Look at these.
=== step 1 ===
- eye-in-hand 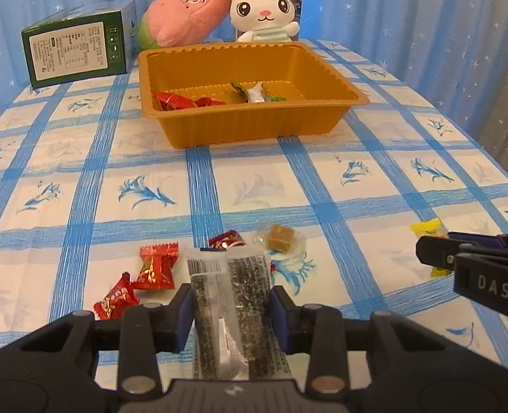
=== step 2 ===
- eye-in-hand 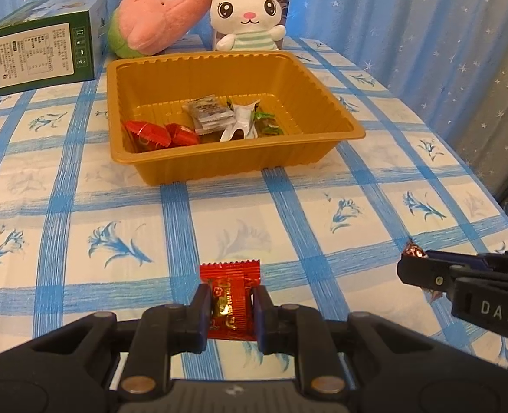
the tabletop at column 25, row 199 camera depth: 28.4 cm.
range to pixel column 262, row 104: 46.1 cm.
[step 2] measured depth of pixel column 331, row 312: 25.8 cm.
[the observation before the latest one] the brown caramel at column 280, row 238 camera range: 26.7 cm.
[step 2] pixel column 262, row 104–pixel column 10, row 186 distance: 35.6 cm.
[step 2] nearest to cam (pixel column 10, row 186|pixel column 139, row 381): Pixel column 139, row 381.
